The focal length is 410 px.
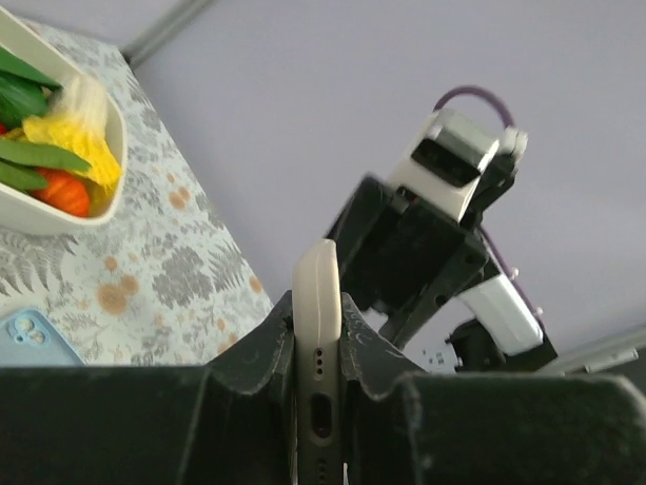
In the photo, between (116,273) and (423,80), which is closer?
(116,273)

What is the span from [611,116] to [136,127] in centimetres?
88.0

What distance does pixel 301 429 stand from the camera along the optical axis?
9.7 cm

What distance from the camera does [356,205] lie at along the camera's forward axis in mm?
272

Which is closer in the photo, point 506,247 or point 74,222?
point 74,222

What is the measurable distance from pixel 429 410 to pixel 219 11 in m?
0.986

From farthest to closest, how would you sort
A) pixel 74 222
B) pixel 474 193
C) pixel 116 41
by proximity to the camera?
pixel 116 41, pixel 74 222, pixel 474 193

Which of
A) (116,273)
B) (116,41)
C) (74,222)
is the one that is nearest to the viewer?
(74,222)

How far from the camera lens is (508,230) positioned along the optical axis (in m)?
0.822

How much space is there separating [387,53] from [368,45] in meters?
0.040

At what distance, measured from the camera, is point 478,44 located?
76.1 cm

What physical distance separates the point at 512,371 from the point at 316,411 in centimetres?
52.2

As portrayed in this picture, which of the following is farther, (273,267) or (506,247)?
(273,267)

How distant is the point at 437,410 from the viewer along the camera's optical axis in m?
0.032

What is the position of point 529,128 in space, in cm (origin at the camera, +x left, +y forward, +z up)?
(-38.9, 77.1, 21.6)

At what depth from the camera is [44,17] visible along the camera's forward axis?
0.691 m

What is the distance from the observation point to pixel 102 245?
0.577m

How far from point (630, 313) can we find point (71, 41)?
1.178m

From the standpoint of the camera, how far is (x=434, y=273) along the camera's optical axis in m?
0.288

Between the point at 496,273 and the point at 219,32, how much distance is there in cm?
76.4

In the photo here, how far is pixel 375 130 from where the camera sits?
839mm

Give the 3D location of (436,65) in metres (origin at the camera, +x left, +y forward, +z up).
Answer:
(-0.218, 0.787, 0.338)

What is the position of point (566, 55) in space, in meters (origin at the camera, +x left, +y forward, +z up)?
(-0.436, 0.731, 0.335)
